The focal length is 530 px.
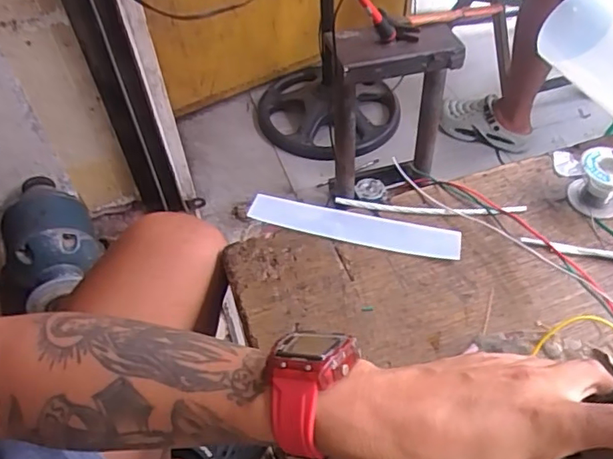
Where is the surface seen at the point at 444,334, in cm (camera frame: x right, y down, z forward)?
(10.4, 7.9, 39.0)

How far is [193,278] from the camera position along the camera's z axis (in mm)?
454

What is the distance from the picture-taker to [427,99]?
1.126m

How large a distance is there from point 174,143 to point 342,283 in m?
0.785

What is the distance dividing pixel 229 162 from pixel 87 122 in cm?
59.6

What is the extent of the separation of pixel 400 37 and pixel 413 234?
72.5cm

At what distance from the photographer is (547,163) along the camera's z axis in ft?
1.639

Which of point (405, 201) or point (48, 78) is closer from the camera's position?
point (405, 201)

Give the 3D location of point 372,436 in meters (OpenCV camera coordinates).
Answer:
(0.032, 0.099, 0.252)

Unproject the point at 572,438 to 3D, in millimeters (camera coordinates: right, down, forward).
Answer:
(123, 97, 235)

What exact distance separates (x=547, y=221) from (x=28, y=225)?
0.778 m

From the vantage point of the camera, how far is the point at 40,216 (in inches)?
35.44

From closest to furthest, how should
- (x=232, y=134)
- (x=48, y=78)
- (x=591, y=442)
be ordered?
(x=591, y=442)
(x=48, y=78)
(x=232, y=134)

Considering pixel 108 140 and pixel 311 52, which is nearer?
pixel 108 140

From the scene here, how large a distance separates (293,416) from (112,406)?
0.103 meters

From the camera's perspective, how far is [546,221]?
455mm

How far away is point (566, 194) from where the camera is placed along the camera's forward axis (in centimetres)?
47.5

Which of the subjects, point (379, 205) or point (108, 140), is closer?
point (379, 205)

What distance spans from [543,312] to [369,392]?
200 millimetres

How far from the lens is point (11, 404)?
1.015 ft

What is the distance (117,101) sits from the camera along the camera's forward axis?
102.7 cm

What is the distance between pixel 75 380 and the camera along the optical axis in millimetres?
303

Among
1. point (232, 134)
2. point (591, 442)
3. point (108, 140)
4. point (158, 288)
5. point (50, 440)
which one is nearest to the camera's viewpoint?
point (591, 442)
